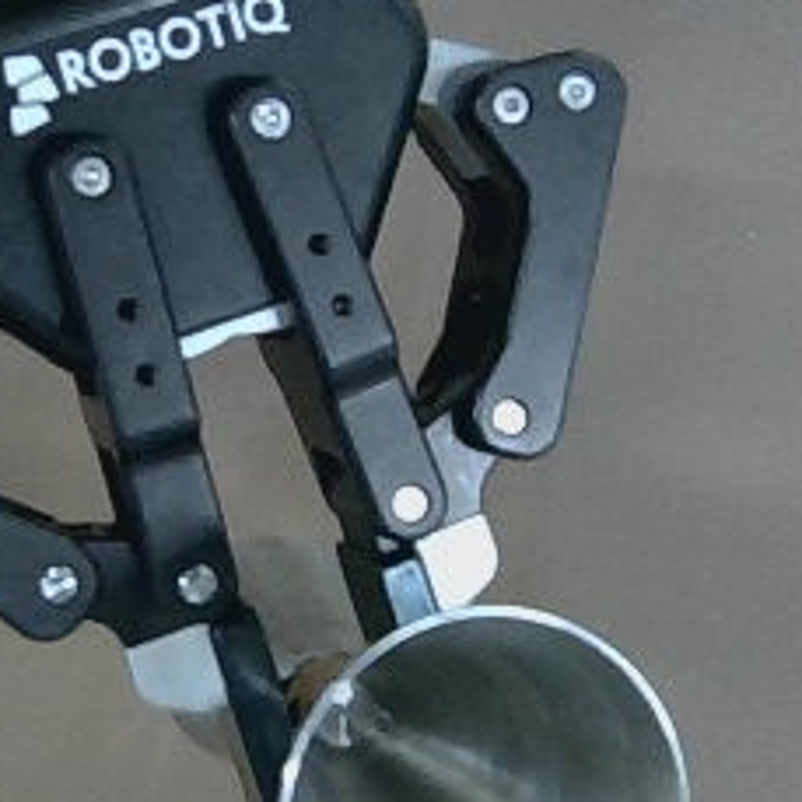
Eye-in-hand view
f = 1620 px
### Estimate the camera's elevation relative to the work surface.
37.8 cm.

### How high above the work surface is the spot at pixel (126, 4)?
20.4 cm.

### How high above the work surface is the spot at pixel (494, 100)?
19.3 cm.

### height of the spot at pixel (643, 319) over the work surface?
0.0 cm.

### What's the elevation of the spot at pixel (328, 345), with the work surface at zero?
18.8 cm.

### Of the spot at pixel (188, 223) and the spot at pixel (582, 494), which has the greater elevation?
The spot at pixel (188, 223).

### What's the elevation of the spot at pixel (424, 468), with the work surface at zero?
17.7 cm.

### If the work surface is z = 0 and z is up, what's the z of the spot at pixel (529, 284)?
18.4 cm.

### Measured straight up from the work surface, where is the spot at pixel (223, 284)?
18.8 cm.

